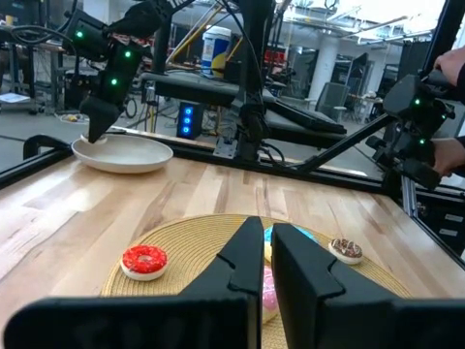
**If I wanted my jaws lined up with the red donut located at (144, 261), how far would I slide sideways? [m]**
0.114 m left.

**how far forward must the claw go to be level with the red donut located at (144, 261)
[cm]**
18.5 cm.

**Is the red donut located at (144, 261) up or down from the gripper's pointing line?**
Down.

